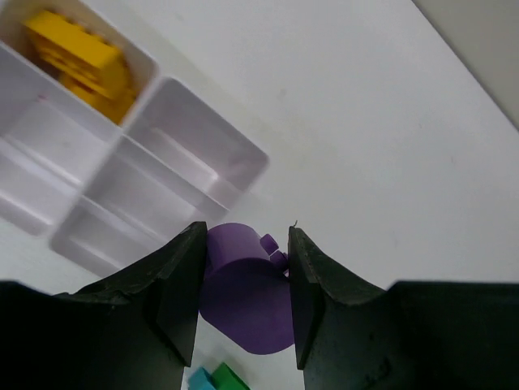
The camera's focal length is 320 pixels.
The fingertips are 8 inches off the table.
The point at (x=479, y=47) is 1 inch above the table.
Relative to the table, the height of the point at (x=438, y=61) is 0 inches.
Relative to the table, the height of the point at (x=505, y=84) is 1 inch.
